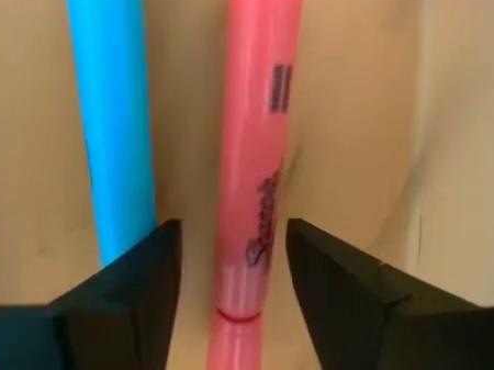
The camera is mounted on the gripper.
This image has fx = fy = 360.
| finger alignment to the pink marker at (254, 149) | right: 0.2cm, up: 3.2cm |
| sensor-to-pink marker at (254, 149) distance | 8.6cm |
